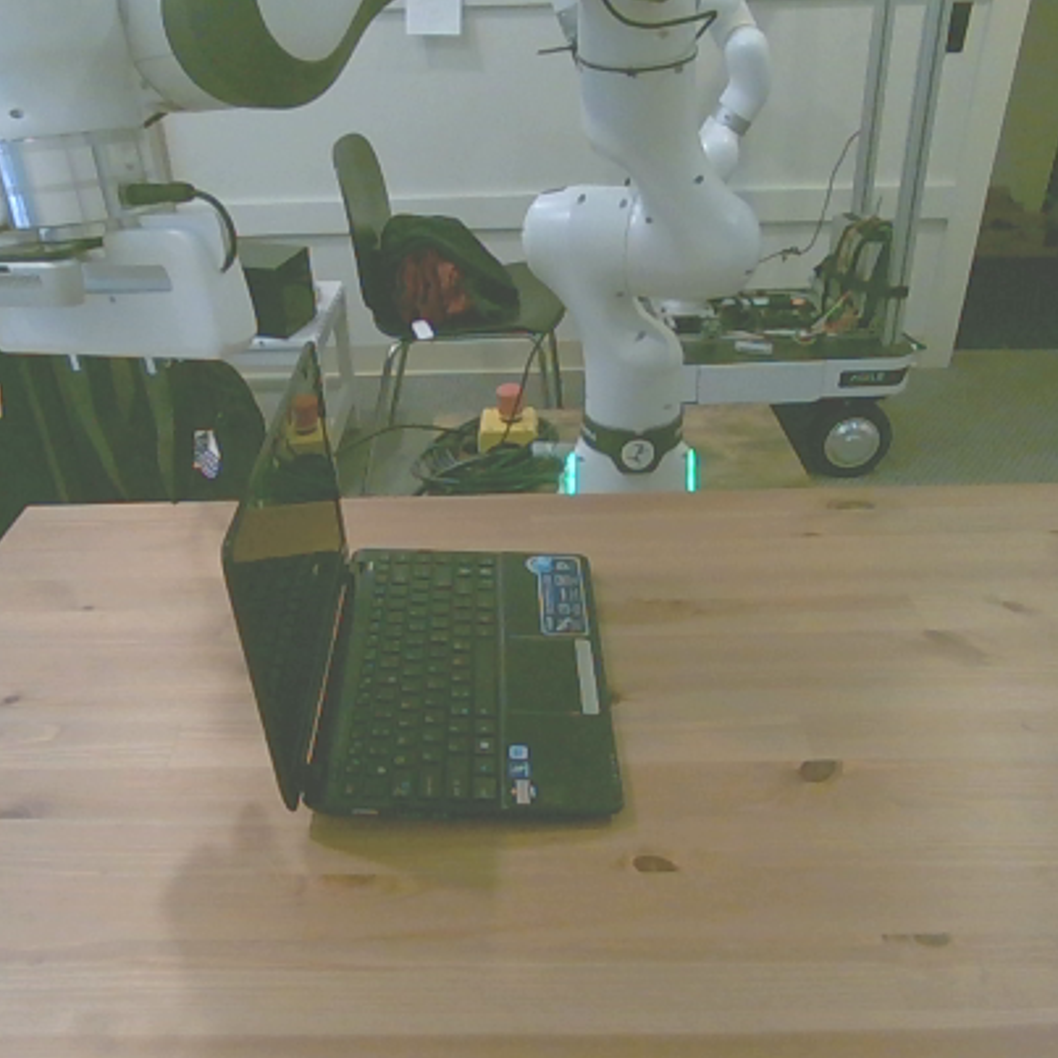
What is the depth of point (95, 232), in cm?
57.9
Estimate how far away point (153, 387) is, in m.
0.622
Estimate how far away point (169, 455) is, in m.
0.642
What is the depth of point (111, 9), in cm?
54.9
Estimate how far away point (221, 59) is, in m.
0.528
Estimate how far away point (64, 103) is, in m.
0.541
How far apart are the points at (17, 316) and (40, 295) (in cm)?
2.9
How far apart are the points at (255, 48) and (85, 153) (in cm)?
11.1
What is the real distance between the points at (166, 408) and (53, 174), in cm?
14.1
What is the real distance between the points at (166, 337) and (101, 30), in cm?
16.1
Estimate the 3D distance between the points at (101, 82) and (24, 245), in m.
0.109
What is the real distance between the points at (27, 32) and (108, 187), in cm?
8.0
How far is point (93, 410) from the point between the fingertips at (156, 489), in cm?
6.3
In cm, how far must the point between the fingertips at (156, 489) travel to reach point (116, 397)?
6.4
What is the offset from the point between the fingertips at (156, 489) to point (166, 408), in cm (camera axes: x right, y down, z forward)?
2.3, -4.6, -5.2
